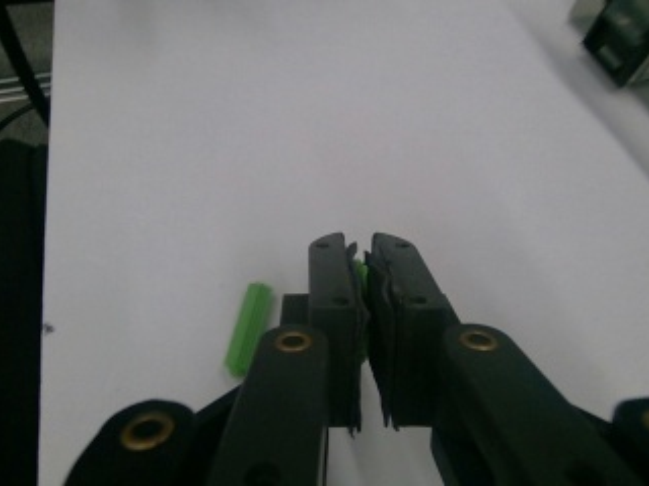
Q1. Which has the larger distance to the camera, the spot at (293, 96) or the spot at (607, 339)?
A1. Farther: the spot at (293, 96)

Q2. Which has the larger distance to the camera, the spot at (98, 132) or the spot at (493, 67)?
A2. Farther: the spot at (493, 67)

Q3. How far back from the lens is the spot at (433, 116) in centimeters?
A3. About 16.7 cm.

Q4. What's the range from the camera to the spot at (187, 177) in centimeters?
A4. It's 14.8 cm away.

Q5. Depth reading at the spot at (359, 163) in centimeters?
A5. Approximately 15.4 cm.

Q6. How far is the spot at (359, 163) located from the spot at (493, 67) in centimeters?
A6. Roughly 8.0 cm.

